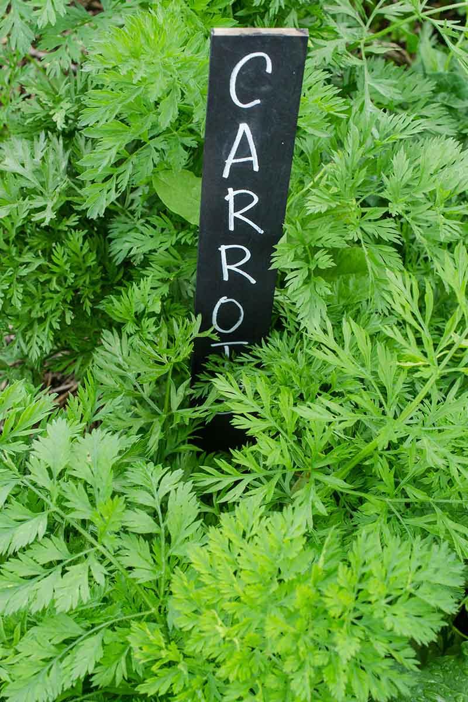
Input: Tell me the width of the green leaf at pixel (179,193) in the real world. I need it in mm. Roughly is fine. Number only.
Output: 33
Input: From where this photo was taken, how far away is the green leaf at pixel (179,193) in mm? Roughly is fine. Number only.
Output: 769
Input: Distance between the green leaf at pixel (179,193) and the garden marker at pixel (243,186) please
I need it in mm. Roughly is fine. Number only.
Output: 107
